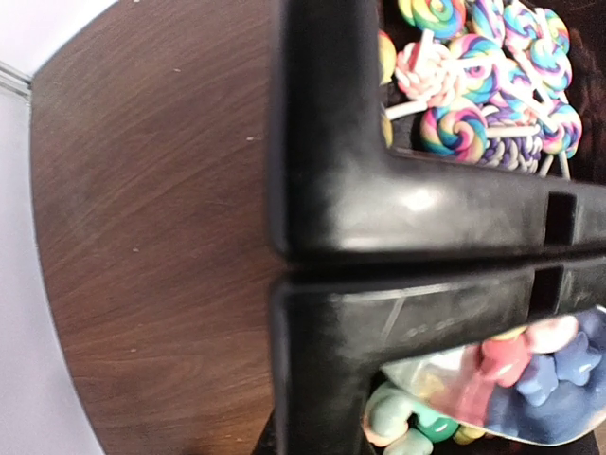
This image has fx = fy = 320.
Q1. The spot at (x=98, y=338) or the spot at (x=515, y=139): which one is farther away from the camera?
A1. spot at (x=98, y=338)

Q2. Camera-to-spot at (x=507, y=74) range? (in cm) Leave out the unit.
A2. 11.4

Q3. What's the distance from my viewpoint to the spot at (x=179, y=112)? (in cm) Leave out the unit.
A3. 24.1

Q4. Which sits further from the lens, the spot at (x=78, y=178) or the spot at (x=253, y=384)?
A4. spot at (x=78, y=178)

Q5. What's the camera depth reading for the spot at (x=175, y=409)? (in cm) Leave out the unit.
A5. 22.3

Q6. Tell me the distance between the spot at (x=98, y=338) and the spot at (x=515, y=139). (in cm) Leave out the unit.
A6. 34.6

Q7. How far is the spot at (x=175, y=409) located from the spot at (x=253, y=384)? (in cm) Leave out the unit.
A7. 8.0

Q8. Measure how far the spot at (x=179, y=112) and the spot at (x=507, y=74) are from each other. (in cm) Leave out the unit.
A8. 24.0

